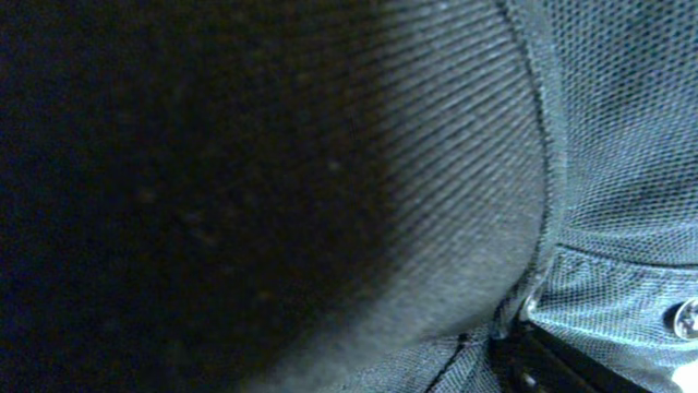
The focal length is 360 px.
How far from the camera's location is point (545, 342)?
7.3 cm

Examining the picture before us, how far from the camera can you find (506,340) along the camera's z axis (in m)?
0.086
